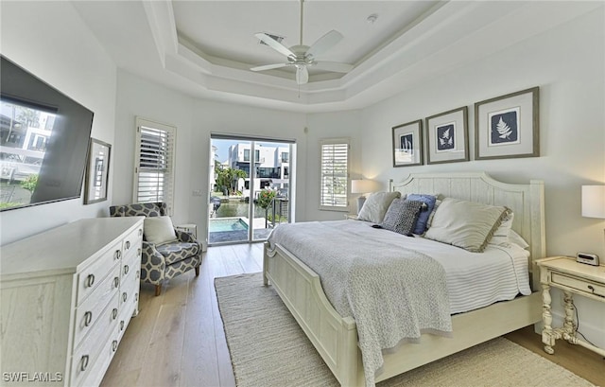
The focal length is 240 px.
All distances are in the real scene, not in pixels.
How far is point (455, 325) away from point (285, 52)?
2.79 metres

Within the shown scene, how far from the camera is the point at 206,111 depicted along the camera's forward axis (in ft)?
15.4

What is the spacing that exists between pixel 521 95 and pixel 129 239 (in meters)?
4.05

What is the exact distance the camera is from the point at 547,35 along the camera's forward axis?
2424 millimetres

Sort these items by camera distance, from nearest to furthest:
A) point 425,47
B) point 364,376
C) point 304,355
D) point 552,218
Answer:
point 364,376 < point 304,355 < point 552,218 < point 425,47

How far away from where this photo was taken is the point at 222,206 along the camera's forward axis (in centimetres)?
514

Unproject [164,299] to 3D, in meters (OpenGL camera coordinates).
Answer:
(-1.57, -1.21, -2.79)

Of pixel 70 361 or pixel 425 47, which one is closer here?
pixel 70 361

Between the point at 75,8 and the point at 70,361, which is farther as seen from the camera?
the point at 75,8

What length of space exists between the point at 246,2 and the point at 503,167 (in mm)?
3446

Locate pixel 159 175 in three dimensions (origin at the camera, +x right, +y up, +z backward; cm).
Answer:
(-240, 30, -408)

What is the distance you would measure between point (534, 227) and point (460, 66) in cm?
217

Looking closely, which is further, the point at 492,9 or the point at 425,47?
the point at 425,47

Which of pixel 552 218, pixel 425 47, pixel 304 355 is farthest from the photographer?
pixel 425 47

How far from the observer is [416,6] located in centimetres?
275

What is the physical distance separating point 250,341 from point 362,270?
4.09ft

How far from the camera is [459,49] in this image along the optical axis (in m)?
2.84

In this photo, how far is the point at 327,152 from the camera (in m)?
5.40

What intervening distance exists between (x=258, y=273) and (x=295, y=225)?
1164mm

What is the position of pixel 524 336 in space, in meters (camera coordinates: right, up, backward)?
(2.03, -1.31, -2.24)

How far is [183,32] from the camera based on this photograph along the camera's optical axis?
3.36m

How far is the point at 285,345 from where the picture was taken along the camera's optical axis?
2053 millimetres

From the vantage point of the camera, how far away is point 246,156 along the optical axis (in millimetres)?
5227
